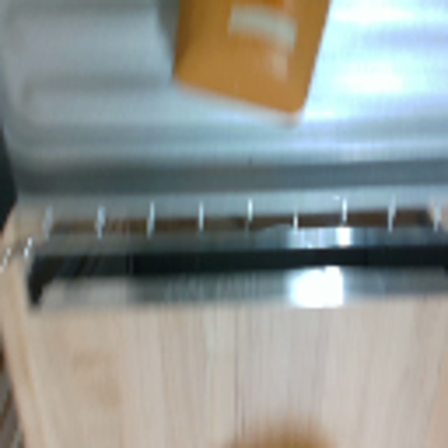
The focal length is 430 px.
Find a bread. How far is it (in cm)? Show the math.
Pixel: (246, 50)
Edge pixels: (178, 48), (314, 58)
Apparent span = sqrt((314 - 178)^2 + (58 - 48)^2) = 136 px
True span ≈ 4.4 cm
Distance = focal length * true span / apparent span = 430 * 4.4 / 136 = 13.9 cm
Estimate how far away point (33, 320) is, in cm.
28.5
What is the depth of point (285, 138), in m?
0.181
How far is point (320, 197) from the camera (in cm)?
17.6
